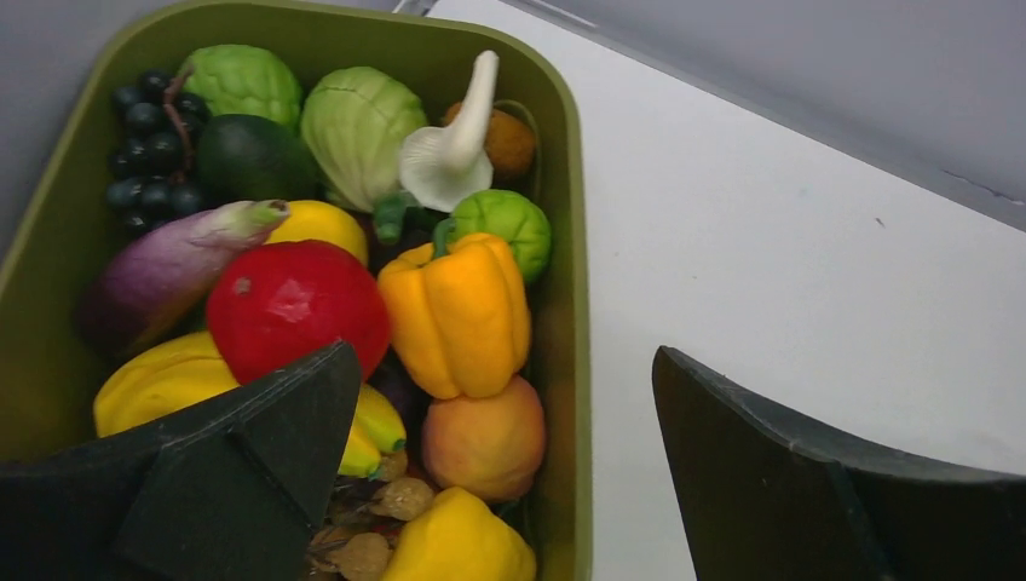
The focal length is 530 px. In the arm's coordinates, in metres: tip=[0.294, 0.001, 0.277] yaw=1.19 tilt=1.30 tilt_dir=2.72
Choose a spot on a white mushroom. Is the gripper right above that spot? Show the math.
White mushroom: pixel (454, 151)
Spot straight below the gripper: (477, 432)
Offset right in the image ≈ -0.022 m
Offset up in the image ≈ 0.162 m
Image right, in the arm's axes = (cos(yaw), sin(yaw)) = (cos(1.19), sin(1.19)) = (0.372, 0.928)
Image up, in the arm's axes = (-sin(yaw), cos(yaw)) = (-0.928, 0.372)
Move = offset right × image right + offset up × image up = -0.022 × (0.372, 0.928) + 0.162 × (-0.928, 0.372) = (-0.159, 0.040) m
Goal = tip + move = (0.294, 0.001) + (-0.159, 0.040) = (0.135, 0.041) m
Length of the move = √((-0.159)² + 0.040²) = 0.164 m
Lined up (within 0.02 m)? 0.164 ≥ 0.02, so no
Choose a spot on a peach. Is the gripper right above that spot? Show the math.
Peach: pixel (484, 442)
Spot straight below the gripper: (477, 432)
Offset right in the image ≈ 0.003 m
Offset up in the image ≈ -0.005 m
Image right, in the arm's axes = (cos(yaw), sin(yaw)) = (cos(1.19), sin(1.19)) = (0.372, 0.928)
Image up, in the arm's axes = (-sin(yaw), cos(yaw)) = (-0.928, 0.372)
Move = offset right × image right + offset up × image up = 0.003 × (0.372, 0.928) + (-0.005) × (-0.928, 0.372) = (0.006, 0.001) m
Goal = tip + move = (0.294, 0.001) + (0.006, 0.001) = (0.300, 0.002) m
Length of the move = √(0.006² + 0.001²) = 0.006 m
Lined up (within 0.02 m)? 0.006 < 0.02, so yes
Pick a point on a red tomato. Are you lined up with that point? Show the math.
Red tomato: pixel (298, 309)
Spot straight below the gripper: (477, 432)
Offset right in the image ≈ -0.076 m
Offset up in the image ≈ 0.031 m
Image right, in the arm's axes = (cos(yaw), sin(yaw)) = (cos(1.19), sin(1.19)) = (0.372, 0.928)
Image up, in the arm's axes = (-sin(yaw), cos(yaw)) = (-0.928, 0.372)
Move = offset right × image right + offset up × image up = -0.076 × (0.372, 0.928) + 0.031 × (-0.928, 0.372) = (-0.057, -0.059) m
Goal = tip + move = (0.294, 0.001) + (-0.057, -0.059) = (0.237, -0.058) m
Length of the move = √((-0.057)² + (-0.059)²) = 0.082 m
Lined up (within 0.02 m)? 0.082 ≥ 0.02, so no
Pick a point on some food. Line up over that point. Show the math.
Food: pixel (363, 301)
Spot straight below the gripper: (477, 432)
Offset right in the image ≈ -0.054 m
Offset up in the image ≈ 0.041 m
Image right, in the arm's axes = (cos(yaw), sin(yaw)) = (cos(1.19), sin(1.19)) = (0.372, 0.928)
Image up, in the arm's axes = (-sin(yaw), cos(yaw)) = (-0.928, 0.372)
Move = offset right × image right + offset up × image up = -0.054 × (0.372, 0.928) + 0.041 × (-0.928, 0.372) = (-0.058, -0.035) m
Goal = tip + move = (0.294, 0.001) + (-0.058, -0.035) = (0.236, -0.034) m
Length of the move = √((-0.058)² + (-0.035)²) = 0.068 m
Lined up before moving (within 0.02 m)? 0.068 ≥ 0.02, so no
